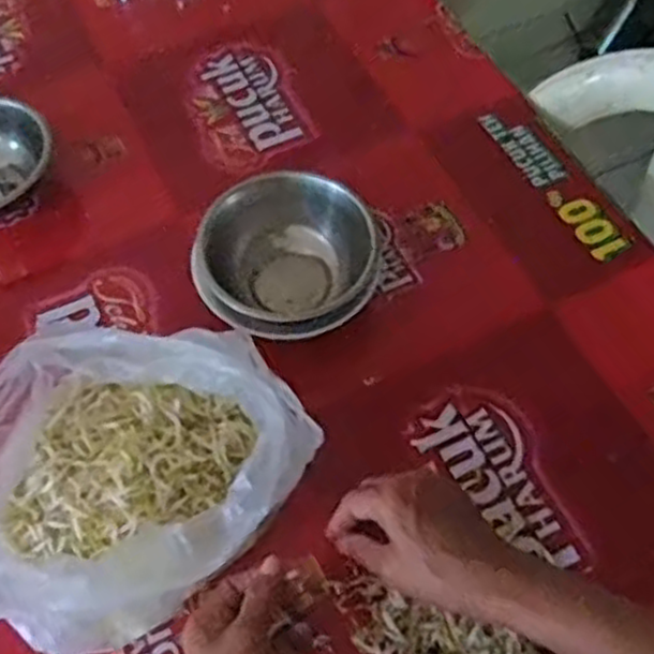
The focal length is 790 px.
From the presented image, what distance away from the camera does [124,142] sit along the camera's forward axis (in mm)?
736

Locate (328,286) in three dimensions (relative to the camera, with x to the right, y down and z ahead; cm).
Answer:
(0.1, -3.4, 65.6)

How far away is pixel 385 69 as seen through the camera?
31.92 inches

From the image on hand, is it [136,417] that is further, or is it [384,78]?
[384,78]

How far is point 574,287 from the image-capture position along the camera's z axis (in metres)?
0.674

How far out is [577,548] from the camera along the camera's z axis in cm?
55.9

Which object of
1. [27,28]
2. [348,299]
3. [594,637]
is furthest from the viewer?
[27,28]

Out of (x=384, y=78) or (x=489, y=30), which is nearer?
(x=384, y=78)

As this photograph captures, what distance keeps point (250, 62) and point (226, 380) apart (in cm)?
43.6

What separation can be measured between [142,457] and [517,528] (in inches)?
10.34

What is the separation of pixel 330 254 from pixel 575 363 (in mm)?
215

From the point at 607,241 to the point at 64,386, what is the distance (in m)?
0.462

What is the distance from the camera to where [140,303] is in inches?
25.56

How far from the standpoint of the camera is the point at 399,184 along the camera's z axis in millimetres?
731

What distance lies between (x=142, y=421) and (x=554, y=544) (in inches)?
11.65

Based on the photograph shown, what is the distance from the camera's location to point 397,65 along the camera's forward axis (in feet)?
2.650

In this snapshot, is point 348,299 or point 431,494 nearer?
point 431,494

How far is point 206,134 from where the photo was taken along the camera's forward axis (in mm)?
752

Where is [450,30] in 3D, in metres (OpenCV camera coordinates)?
(0.131, -0.315, 0.831)

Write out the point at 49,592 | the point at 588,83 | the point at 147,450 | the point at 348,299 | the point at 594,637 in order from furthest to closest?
the point at 588,83
the point at 348,299
the point at 147,450
the point at 49,592
the point at 594,637

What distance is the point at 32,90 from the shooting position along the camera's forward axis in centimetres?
78.9

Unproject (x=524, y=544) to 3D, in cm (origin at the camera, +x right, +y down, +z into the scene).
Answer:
(13.5, 14.8, 55.4)

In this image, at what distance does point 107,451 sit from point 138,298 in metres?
0.171
